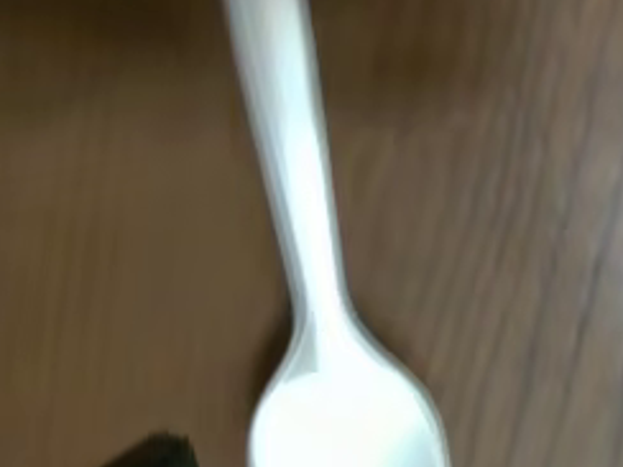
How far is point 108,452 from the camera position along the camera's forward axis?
0.608 feet

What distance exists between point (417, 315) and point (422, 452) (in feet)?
0.096

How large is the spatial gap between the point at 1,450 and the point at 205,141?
84 mm

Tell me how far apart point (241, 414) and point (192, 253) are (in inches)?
1.42

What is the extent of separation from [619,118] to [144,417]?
0.112m

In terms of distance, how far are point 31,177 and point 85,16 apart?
32 millimetres

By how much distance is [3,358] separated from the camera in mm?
180

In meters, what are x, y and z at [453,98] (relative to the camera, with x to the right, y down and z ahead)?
(0.025, -0.024, 0.142)

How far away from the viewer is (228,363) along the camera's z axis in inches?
6.75

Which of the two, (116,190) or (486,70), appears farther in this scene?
(116,190)

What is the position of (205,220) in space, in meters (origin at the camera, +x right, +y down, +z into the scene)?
(-0.019, -0.003, 0.160)

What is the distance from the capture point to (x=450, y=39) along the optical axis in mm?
138

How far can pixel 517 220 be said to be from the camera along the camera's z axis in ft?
0.487

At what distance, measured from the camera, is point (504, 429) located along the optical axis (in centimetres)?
16.6

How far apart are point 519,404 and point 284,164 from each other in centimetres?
6.6

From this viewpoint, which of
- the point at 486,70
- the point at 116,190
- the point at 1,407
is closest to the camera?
the point at 486,70

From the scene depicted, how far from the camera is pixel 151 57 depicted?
15.0 cm

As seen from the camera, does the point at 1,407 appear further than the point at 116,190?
Yes

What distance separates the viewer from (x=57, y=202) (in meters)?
0.165

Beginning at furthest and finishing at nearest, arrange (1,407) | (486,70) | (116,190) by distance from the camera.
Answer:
(1,407) → (116,190) → (486,70)

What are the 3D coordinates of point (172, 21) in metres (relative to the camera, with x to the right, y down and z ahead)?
(-0.023, -0.036, 0.147)

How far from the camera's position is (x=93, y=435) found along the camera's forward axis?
18.4 centimetres
